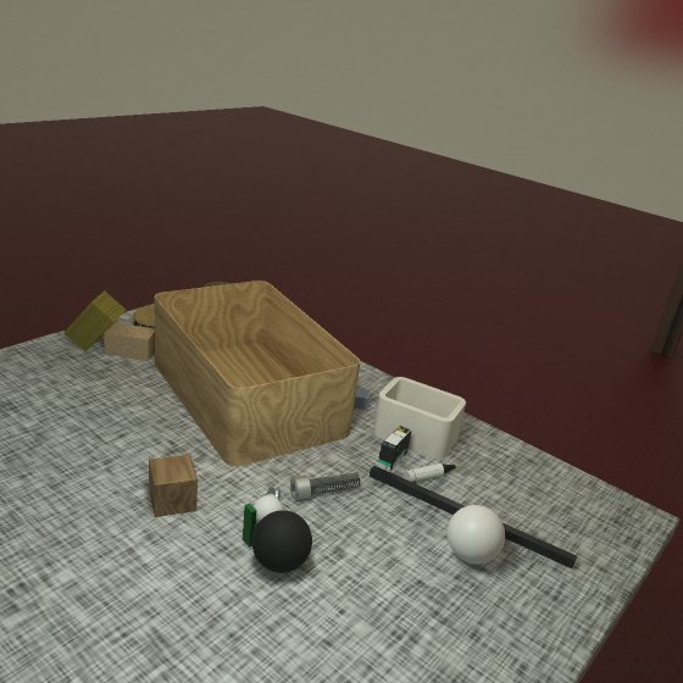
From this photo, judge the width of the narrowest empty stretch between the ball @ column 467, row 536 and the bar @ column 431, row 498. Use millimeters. 26 mm
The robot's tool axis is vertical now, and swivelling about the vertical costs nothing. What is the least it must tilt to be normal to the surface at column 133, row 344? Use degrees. 89°
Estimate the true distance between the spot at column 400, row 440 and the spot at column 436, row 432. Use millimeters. 57 mm
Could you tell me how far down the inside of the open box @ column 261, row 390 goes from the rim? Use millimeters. 120 mm
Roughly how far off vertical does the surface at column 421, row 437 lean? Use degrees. 0°
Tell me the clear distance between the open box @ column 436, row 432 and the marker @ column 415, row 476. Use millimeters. 26 mm
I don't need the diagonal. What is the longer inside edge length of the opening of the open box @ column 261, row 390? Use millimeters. 307 mm
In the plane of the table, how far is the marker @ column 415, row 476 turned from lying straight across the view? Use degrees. 26°
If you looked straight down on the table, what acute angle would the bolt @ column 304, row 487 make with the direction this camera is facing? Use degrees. 66°
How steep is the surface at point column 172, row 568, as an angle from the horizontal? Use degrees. 0°
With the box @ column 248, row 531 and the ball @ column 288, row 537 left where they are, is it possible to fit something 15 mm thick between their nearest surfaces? no
